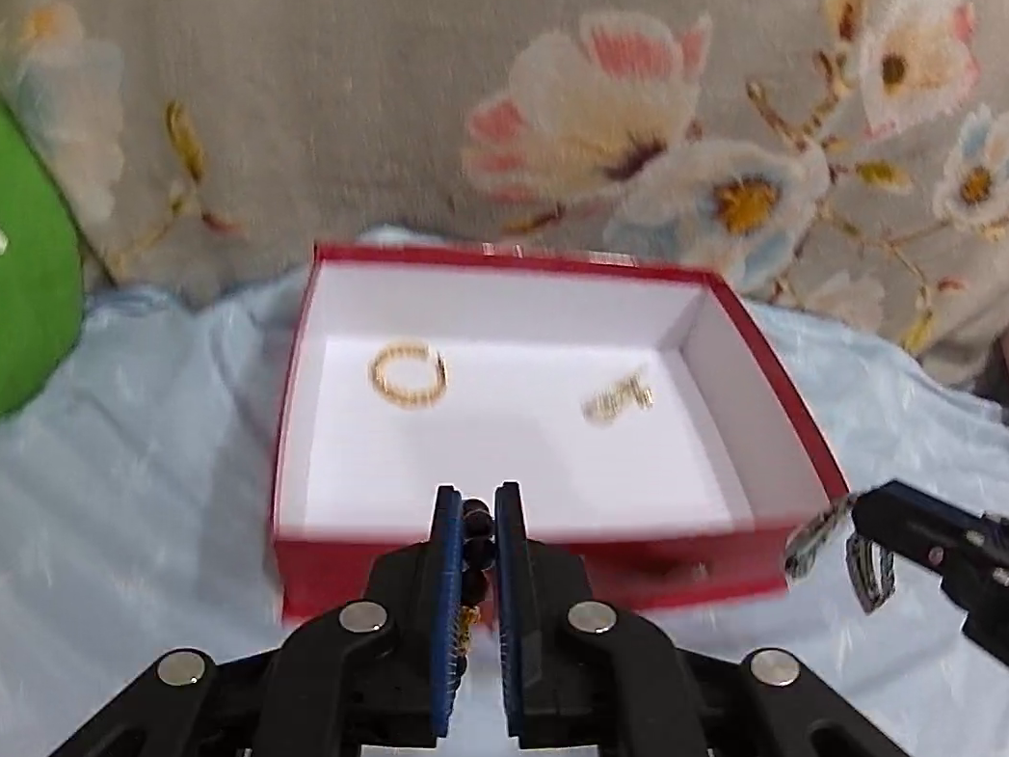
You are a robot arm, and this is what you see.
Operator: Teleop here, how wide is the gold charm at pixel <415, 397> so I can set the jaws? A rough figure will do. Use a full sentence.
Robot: The breadth of the gold charm at pixel <415, 397> is about 6 cm.
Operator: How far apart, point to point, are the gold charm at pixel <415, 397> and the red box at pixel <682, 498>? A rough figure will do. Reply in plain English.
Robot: Straight-line distance, the gold charm at pixel <415, 397> to the red box at pixel <682, 498>: 21 cm.
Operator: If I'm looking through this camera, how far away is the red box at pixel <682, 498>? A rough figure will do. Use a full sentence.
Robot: The distance between the lens and the red box at pixel <682, 498> is 40 cm.
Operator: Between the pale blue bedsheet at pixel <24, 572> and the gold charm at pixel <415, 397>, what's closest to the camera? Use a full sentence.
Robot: Comparing the pale blue bedsheet at pixel <24, 572> with the gold charm at pixel <415, 397>, the nearer to the camera is the pale blue bedsheet.
